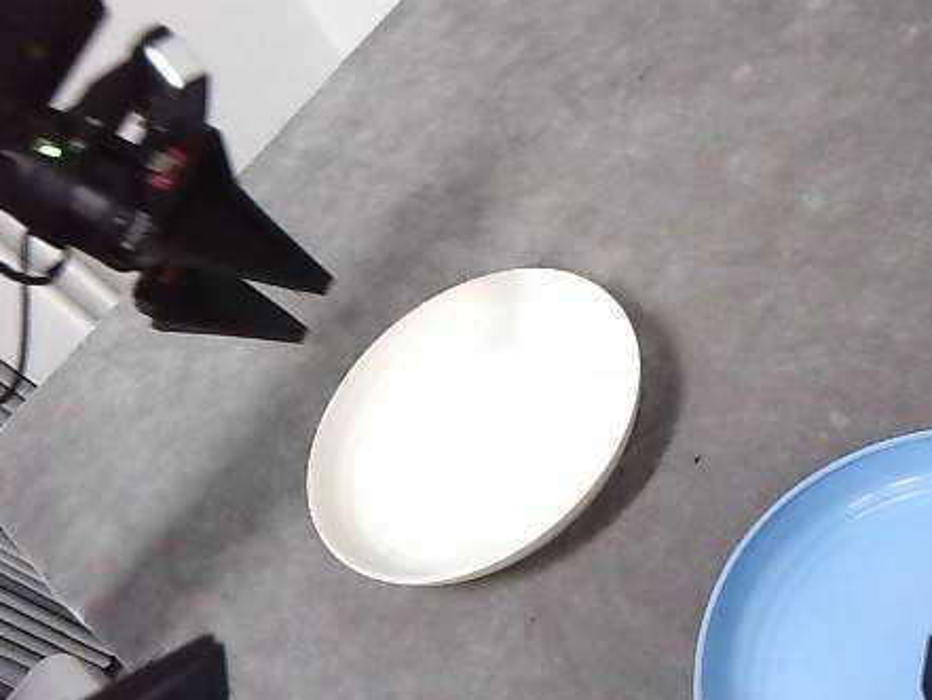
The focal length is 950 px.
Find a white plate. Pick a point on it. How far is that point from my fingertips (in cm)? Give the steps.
Where the fingertips would meet: at (582, 663), depth ≈ 12.3 cm
White plate: at (480, 421), depth ≈ 53.0 cm
Ahead = object depth - fingertip depth = 53.0 - 12.3 = 40.7 cm
Right of the fingertips ≈ -5.4 cm
Down from the fingertips ≈ -3.7 cm
Straight-line distance = √(ahead² + right² + down²) = √(40.7² + (-5.4)² + (-3.7)²) = 41.2 cm
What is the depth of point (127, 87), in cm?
40.7
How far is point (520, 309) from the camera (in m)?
0.548
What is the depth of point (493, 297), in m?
0.557
